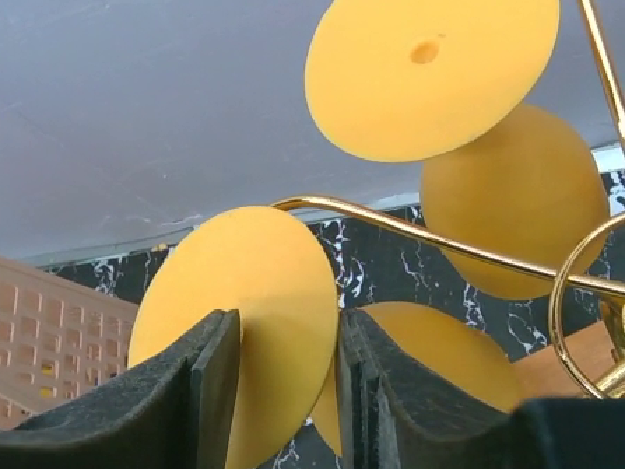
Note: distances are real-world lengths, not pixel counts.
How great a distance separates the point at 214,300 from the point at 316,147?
1.204ft

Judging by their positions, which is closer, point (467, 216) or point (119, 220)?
point (467, 216)

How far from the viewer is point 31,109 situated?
48.3 centimetres

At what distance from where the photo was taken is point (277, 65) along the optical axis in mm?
416

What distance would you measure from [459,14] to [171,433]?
134 millimetres

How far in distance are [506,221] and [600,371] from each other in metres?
0.240

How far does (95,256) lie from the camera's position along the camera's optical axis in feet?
2.362

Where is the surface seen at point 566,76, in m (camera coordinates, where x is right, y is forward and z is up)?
(0.188, 0.410, 0.117)

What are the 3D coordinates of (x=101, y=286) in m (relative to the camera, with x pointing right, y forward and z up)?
(-0.268, 0.694, -0.066)

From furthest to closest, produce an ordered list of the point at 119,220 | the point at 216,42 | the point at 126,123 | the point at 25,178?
the point at 119,220 > the point at 25,178 > the point at 126,123 > the point at 216,42

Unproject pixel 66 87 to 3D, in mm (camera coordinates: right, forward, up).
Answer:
(-202, 453, 120)

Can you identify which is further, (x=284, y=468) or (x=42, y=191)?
(x=42, y=191)

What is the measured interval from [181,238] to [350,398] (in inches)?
22.64

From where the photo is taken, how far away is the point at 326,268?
139mm

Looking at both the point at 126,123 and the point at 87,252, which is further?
the point at 87,252

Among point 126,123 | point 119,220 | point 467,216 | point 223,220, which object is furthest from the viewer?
point 119,220

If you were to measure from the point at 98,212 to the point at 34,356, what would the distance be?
29.2cm

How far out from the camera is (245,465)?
0.133 m

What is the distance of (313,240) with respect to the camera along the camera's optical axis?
0.472 ft

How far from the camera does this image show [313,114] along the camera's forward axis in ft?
0.560

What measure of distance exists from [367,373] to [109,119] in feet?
1.481

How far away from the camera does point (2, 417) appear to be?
17.41 inches

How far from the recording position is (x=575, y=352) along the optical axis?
401mm
